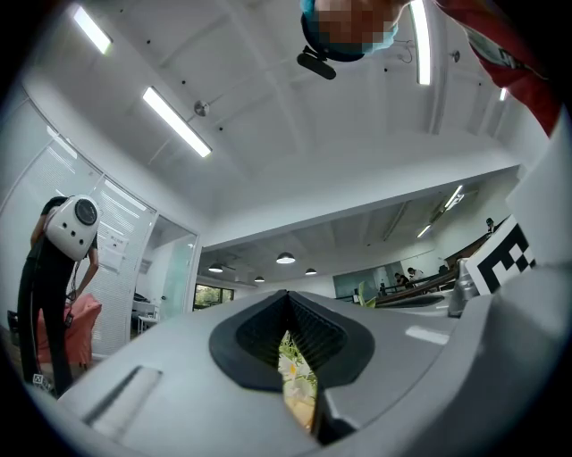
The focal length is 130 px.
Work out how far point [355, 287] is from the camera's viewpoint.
The camera is 600.5cm from point [355, 287].
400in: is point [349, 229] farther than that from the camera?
No.
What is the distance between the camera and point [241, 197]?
It's roughly 287.1cm from the lens.
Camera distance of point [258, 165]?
I'd estimate 287.9cm.
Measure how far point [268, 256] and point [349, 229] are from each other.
I get 413.3cm.
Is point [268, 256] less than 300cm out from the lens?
No.
